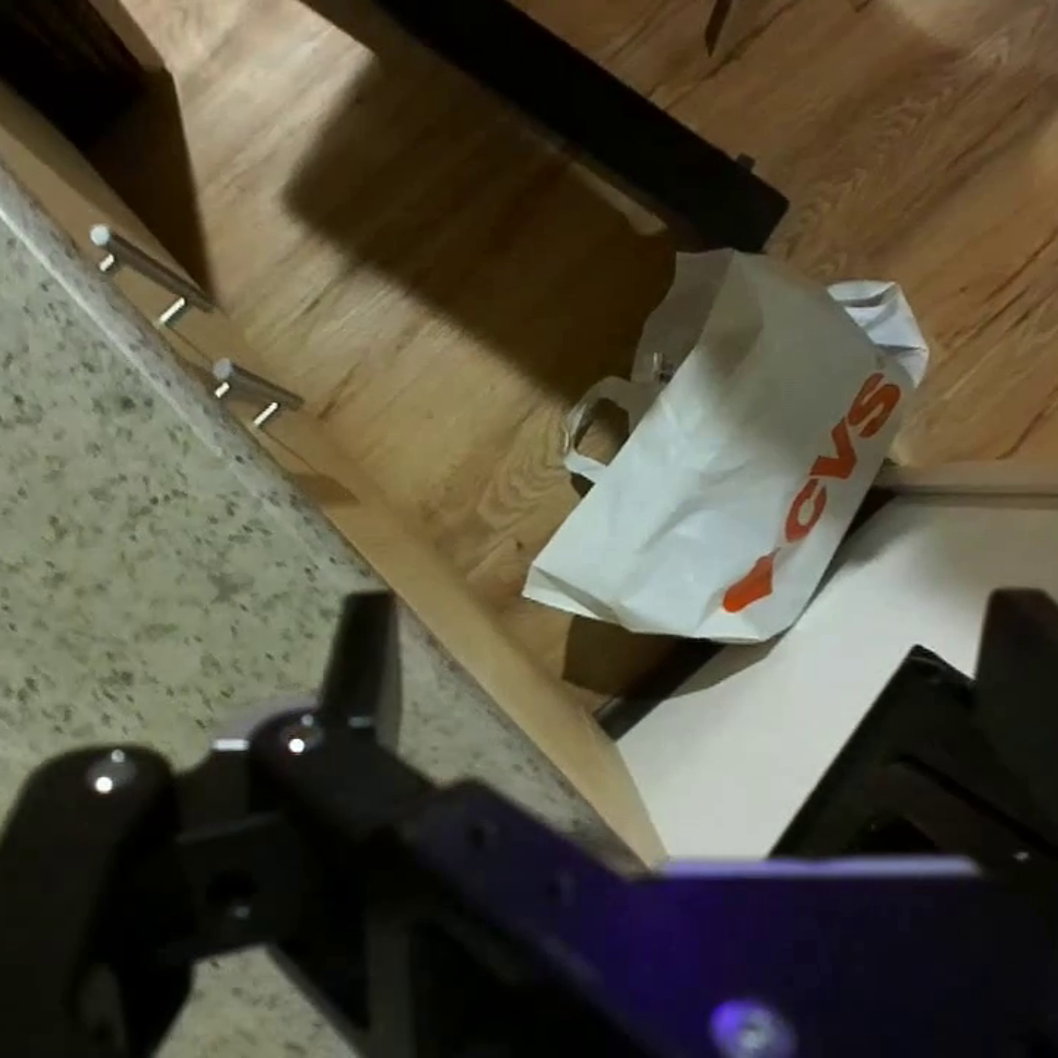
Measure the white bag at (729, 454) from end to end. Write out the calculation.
Real size ~ 33.3 cm
Opposite edges: (680, 636), (782, 265)
Size in the image = sqrt((782 - 680)**2 + (636 - 265)**2) = 385 px
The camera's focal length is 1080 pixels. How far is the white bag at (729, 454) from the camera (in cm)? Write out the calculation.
Distance = focal length * real size / size in the image = 1080 * 33.3 / 385 = 93.4 cm
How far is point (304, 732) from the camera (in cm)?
11.5
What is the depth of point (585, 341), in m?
1.187
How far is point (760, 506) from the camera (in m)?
0.934
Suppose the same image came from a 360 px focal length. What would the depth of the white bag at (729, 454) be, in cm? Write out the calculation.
Distance = focal length * real size / size in the image = 360 * 33.3 / 385 = 31.1 cm
